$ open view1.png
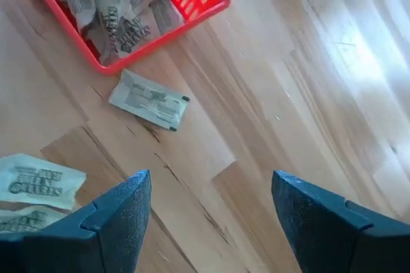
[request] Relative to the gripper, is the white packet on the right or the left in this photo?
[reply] Left
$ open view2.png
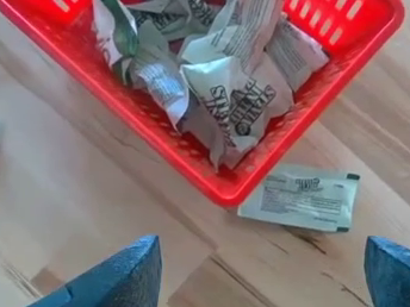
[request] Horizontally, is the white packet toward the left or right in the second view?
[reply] Right
